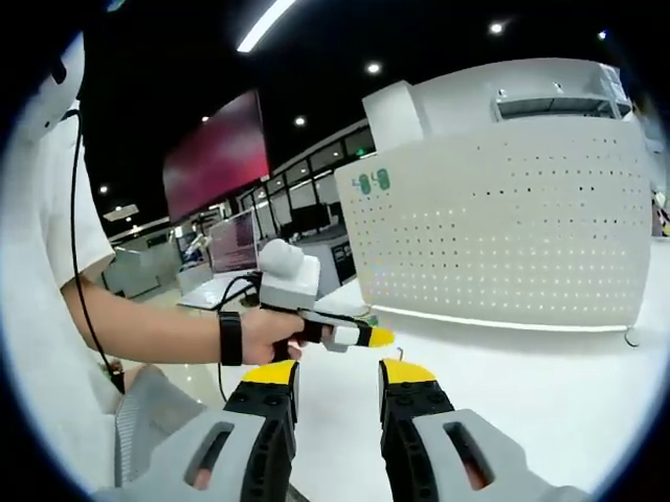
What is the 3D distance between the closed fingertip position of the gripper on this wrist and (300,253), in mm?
141

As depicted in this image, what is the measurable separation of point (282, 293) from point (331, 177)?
4368mm

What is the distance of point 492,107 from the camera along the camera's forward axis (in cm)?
163.9

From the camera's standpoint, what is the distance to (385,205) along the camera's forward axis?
0.453 meters

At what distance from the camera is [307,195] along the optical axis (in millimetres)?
4673

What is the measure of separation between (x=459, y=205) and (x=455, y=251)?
0.285ft

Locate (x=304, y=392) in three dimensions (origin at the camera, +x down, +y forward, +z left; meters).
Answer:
(0.228, 0.323, 0.059)

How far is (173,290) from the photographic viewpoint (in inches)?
164.33

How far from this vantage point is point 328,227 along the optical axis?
343.8 centimetres

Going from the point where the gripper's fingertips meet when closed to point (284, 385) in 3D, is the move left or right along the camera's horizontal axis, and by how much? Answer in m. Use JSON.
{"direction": "left", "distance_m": 0.034}

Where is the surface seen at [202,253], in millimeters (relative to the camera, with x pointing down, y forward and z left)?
(-102, 4040, 2869)

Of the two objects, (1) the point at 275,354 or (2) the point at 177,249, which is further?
(2) the point at 177,249

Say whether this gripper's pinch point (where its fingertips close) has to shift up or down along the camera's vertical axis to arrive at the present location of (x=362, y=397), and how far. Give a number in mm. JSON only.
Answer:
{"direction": "down", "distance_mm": 158}

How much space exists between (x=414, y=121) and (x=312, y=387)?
9.199 ft

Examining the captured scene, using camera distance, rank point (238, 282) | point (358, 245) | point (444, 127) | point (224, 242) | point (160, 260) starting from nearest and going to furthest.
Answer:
point (358, 245), point (238, 282), point (224, 242), point (444, 127), point (160, 260)

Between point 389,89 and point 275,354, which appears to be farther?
point 389,89

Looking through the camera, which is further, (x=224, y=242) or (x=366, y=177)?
(x=224, y=242)

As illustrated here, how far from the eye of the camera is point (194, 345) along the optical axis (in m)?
0.174

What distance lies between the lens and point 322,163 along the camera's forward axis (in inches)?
170.02

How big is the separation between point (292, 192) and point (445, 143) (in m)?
4.936

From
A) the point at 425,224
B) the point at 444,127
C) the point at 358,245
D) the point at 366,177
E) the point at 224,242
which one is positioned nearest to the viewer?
the point at 425,224

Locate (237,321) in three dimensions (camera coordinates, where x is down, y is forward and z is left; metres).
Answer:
(0.064, 0.200, 0.102)

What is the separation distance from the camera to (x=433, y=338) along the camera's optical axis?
0.384 metres

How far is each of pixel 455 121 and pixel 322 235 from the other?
2319 mm

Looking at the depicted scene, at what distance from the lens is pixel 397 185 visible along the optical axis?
16.42 inches

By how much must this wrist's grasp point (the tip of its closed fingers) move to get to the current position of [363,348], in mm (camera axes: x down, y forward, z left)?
(126, 288, -39)

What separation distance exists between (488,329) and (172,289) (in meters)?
5.869
